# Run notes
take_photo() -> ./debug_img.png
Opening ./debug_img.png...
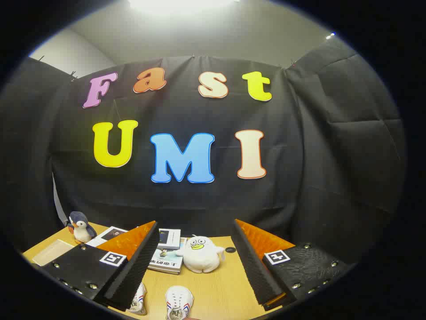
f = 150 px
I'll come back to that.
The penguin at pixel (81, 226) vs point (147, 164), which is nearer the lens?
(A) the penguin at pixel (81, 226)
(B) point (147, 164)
(A)
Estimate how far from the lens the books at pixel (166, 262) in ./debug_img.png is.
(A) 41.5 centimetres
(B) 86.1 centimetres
(A)
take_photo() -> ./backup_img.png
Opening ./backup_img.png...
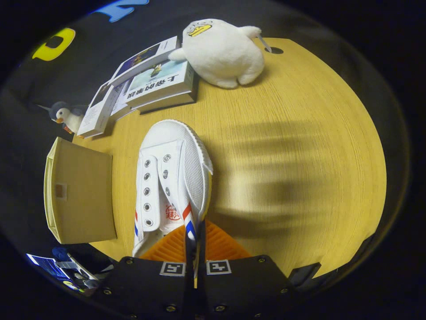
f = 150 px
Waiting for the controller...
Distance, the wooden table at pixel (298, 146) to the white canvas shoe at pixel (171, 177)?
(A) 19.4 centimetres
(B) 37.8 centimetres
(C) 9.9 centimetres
(A)
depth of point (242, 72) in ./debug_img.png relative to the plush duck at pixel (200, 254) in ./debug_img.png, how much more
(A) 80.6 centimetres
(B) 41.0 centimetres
(B)
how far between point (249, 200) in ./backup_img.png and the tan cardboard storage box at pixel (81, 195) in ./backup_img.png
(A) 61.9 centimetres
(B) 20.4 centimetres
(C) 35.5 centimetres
(C)
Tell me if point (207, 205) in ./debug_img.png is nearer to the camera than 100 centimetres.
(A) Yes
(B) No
(A)
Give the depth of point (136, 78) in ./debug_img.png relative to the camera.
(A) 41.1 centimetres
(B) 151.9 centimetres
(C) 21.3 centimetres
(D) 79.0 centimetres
(D)
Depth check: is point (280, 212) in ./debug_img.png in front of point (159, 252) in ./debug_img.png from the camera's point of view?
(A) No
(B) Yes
(A)
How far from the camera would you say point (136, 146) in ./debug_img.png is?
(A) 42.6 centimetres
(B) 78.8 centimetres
(B)
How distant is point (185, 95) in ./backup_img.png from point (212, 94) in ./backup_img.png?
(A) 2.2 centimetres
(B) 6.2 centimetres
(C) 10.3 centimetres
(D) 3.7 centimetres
(B)
